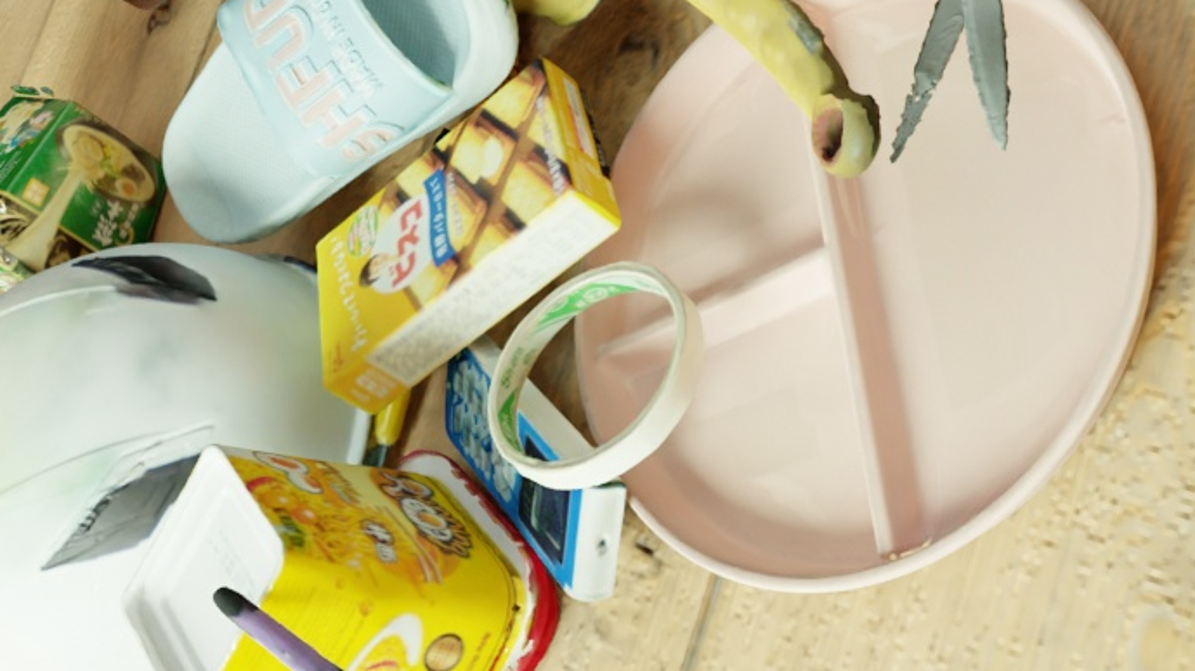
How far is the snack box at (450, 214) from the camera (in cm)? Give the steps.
Endpoints: (319, 346), (591, 130)
True size ~ 14.1 cm
Size in pixels = sqrt((591 - 319)**2 + (346 - 130)**2) = 347 px
Focal length ~ 1590 px
Distance = focal length * true size / size in pixels = 1590 * 14.1 / 347 = 64.6 cm
